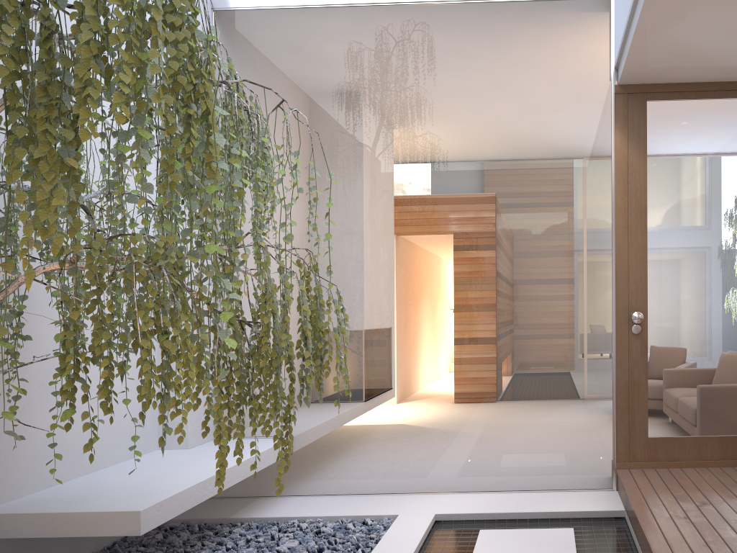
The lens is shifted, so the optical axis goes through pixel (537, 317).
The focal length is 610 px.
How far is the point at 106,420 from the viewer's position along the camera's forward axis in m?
3.22

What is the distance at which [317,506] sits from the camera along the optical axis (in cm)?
371

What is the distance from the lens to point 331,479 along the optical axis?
3.92 meters

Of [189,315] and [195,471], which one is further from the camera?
[195,471]

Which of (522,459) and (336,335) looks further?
(522,459)

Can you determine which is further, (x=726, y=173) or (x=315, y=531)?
(x=726, y=173)

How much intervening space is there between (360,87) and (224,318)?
2.96 meters

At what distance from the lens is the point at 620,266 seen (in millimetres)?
3877

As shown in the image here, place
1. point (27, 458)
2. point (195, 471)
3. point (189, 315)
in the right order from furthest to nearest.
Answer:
point (195, 471) > point (27, 458) > point (189, 315)

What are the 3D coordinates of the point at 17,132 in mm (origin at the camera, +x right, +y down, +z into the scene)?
(-936, -329, 1079)

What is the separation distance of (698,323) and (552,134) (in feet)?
5.08

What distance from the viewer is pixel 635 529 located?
3.10 m

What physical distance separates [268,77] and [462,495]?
9.81ft

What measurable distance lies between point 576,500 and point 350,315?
186cm

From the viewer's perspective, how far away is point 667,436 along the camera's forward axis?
389 centimetres

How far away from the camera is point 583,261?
3.89 m

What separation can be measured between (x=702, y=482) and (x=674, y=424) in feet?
1.46

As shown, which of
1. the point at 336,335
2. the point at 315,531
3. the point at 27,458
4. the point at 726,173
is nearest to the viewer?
the point at 336,335

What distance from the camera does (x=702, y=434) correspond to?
12.8 ft

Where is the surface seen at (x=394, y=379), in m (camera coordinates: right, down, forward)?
(-0.93, 0.40, 3.91)

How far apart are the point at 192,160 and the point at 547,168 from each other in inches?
107

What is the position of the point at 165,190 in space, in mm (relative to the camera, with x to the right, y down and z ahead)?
(-823, -278, 1326)

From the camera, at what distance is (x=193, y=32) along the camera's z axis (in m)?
1.37
